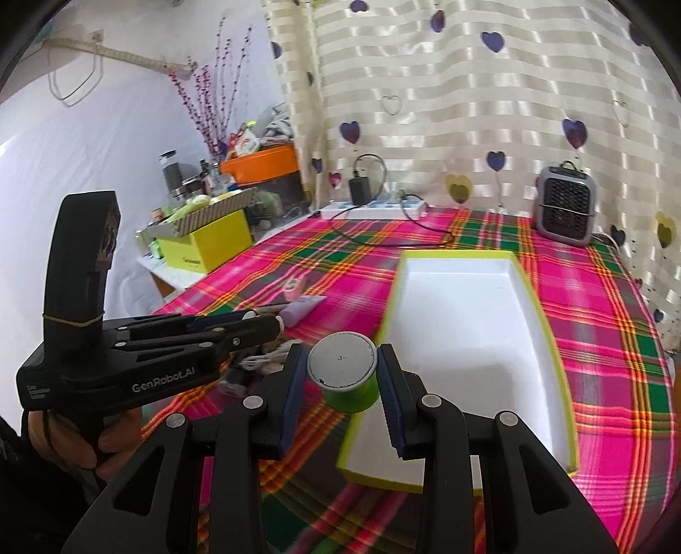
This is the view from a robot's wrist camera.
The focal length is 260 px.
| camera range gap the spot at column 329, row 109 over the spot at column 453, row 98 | 17.7 cm |
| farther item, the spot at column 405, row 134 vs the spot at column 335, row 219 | the spot at column 335, row 219 |
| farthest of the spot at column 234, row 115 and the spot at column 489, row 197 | the spot at column 234, row 115 |
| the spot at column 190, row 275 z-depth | 53.1 cm |
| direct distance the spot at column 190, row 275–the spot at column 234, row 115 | 68.7 cm |
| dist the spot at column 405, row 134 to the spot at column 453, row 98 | 15.0 cm |
